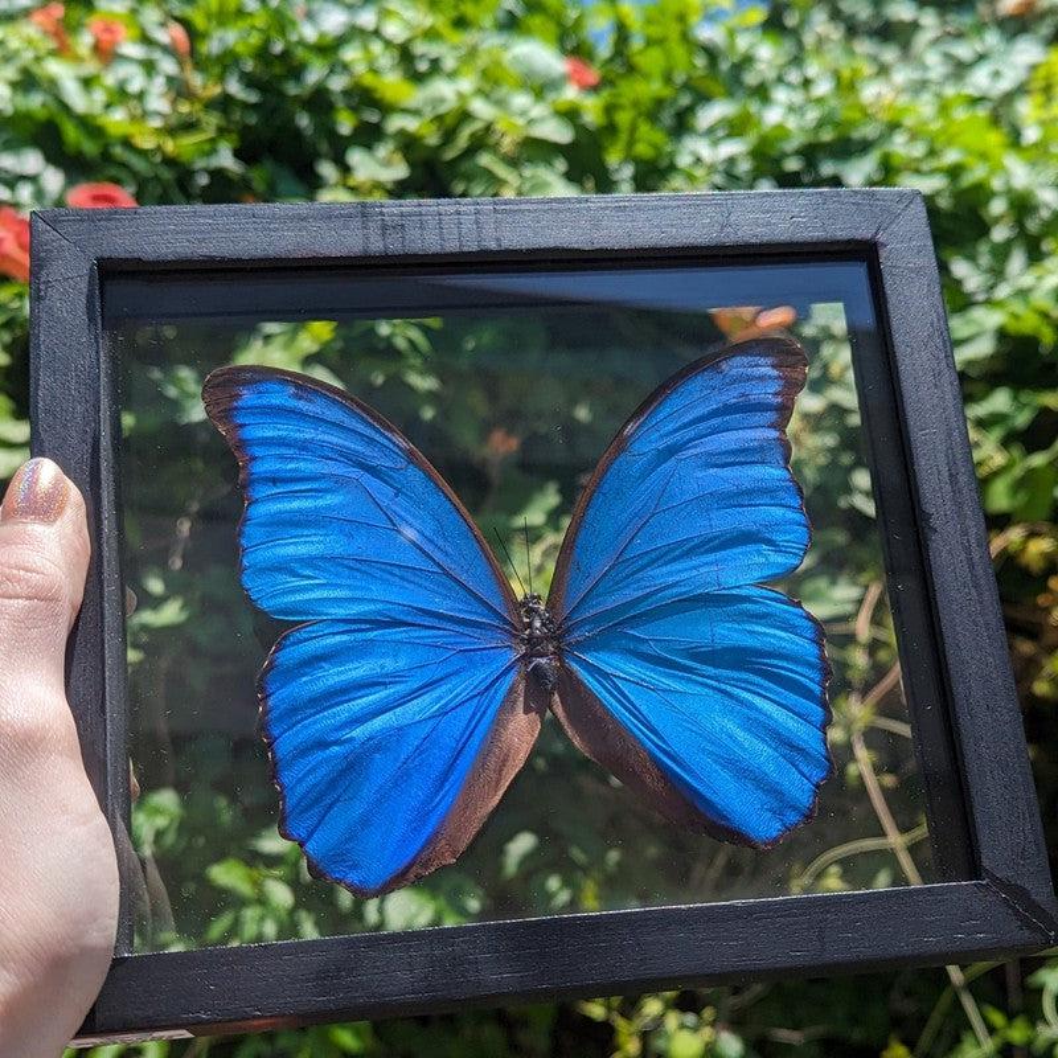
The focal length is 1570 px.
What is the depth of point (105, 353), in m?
0.32
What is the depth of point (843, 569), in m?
0.33
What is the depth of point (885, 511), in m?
0.33
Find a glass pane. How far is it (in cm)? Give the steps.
Position in the image: (520, 487)
Edge pixels: (130, 626), (877, 533)
Size in pixels = √((877 − 130)² + (626 − 533)²) = 753 px
Actual size ≈ 15.6 cm
Distance from the camera = focal length × actual size ÷ size in pixels = 1570 × 15.6 ÷ 753 = 32.5 cm
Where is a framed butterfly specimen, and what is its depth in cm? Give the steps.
Position in the image: (500, 656)
Edge pixels: (262, 609), (807, 614)
Size in pixels = √((807 − 262)² + (614 − 609)²) = 545 px
Actual size ≈ 11.2 cm
Distance from the camera = focal length × actual size ÷ size in pixels = 1570 × 11.2 ÷ 545 = 32.3 cm
